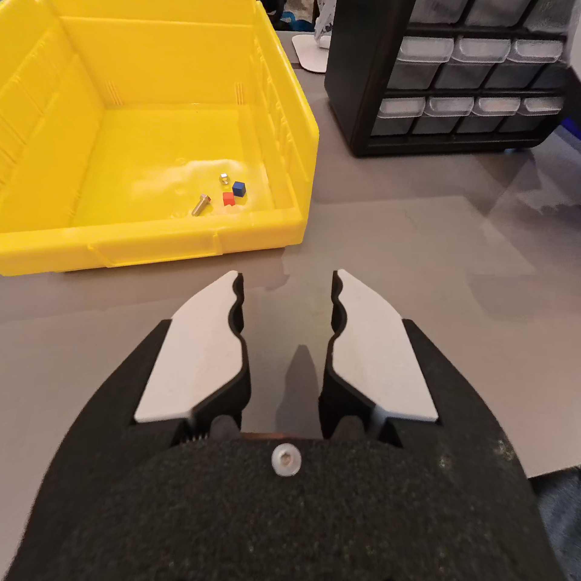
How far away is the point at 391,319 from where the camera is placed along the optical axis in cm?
9.1

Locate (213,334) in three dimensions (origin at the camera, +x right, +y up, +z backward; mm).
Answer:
(-27, -15, -84)

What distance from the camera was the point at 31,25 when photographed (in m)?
0.21

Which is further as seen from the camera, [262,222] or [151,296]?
[151,296]

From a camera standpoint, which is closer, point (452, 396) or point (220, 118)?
point (452, 396)

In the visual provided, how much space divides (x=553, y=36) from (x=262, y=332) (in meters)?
0.39

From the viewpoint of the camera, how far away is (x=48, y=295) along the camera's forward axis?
0.610 feet

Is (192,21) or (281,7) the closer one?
(192,21)

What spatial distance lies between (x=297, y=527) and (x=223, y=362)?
0.143ft

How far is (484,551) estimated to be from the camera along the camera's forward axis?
3.8 centimetres

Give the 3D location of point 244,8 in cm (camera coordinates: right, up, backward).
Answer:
(-5.0, 31.0, -26.7)

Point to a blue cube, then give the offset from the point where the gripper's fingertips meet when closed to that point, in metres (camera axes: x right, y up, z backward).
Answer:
[239,188], offset (-0.049, 0.091, -0.097)

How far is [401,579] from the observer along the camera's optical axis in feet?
0.12

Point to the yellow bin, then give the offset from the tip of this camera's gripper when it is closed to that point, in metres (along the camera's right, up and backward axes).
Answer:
(157, 248), offset (-0.089, 0.019, -0.023)

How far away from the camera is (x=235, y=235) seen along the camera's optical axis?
17.0 cm

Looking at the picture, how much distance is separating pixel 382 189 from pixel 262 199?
13.6 centimetres

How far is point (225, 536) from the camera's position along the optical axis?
4.0 cm

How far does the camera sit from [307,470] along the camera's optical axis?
0.156 ft

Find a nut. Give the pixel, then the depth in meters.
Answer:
(224, 178), 0.250 meters

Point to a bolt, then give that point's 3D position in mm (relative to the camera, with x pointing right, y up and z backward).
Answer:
(201,204), at (-85, 82, -232)

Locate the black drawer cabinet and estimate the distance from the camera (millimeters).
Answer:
(361,94), 253 millimeters

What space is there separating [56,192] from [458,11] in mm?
374
